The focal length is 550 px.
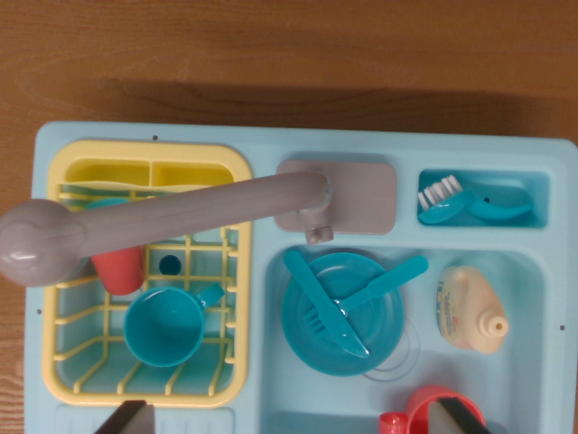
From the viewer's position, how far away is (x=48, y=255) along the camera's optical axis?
197 millimetres

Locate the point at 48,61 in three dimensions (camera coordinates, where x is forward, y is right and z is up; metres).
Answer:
(0.492, -0.216, 0.142)

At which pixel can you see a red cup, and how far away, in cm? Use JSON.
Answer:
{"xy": [416, 408], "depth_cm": 42.1}

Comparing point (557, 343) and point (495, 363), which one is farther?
point (495, 363)

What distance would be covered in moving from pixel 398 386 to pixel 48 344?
26.8 centimetres

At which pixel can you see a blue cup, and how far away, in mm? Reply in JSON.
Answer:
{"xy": [163, 327], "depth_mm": 436}

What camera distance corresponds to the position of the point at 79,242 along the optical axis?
201 millimetres

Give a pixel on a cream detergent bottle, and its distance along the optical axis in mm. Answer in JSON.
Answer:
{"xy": [470, 307], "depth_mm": 375}

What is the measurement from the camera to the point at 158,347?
1.373 feet

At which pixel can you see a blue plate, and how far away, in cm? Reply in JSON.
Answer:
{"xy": [312, 339], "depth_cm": 44.2}

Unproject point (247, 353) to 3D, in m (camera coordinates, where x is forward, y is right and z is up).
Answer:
(0.388, -0.032, -0.092)

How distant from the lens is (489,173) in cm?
40.5

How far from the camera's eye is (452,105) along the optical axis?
488mm

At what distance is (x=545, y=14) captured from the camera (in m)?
0.487

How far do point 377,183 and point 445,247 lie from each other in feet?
0.232

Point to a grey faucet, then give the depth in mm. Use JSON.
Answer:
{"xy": [153, 226], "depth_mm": 209}

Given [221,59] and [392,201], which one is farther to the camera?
[221,59]

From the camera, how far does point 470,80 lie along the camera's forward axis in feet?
1.602

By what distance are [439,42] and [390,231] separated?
0.199 metres

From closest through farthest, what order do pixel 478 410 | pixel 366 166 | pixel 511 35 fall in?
pixel 366 166 → pixel 478 410 → pixel 511 35

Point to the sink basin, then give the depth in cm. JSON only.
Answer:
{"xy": [528, 362], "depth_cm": 41.9}

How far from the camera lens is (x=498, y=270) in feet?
1.486

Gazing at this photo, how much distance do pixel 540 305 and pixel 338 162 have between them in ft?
0.595
